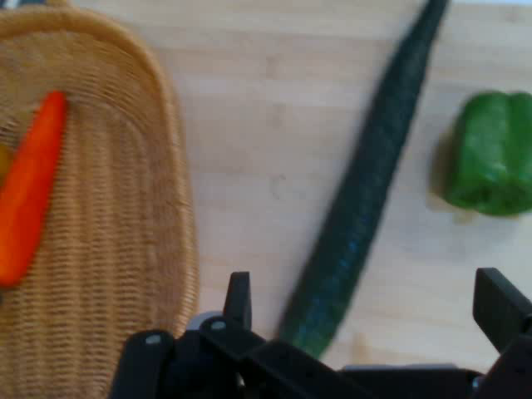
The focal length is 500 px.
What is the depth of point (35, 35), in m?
0.428
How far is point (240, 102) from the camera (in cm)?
44.9
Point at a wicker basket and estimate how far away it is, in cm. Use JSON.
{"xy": [125, 250], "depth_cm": 40.4}
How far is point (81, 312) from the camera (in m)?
0.391
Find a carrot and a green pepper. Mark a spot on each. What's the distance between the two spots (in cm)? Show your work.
Carrot: at (28, 190), depth ≈ 40.0 cm
Green pepper: at (490, 155), depth ≈ 32.7 cm
Difference across the image ≈ 33.2 cm
Depth difference = 40.0 − 32.7 = 7.3 cm
Distance = √(difference across the image² + depth difference²) = √(33.2² + 7.3²) = 34.0 cm
